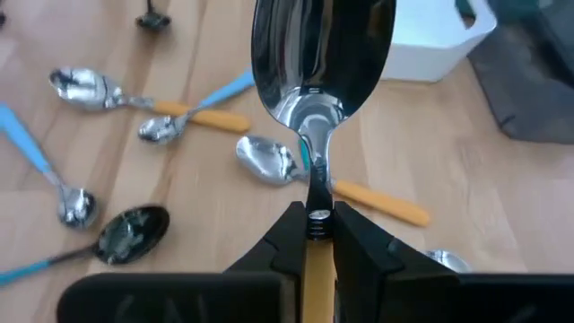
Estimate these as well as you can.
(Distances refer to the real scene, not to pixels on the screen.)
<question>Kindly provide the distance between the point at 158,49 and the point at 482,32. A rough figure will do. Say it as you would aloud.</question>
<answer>Three hundred fifty-five millimetres</answer>
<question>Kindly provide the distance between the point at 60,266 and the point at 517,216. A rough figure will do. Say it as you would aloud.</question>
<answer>Four hundred ten millimetres</answer>
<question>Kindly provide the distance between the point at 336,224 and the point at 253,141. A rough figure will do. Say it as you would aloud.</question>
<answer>One hundred eighty-seven millimetres</answer>
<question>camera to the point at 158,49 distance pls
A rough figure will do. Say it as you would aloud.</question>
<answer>Three hundred thirty-five millimetres</answer>
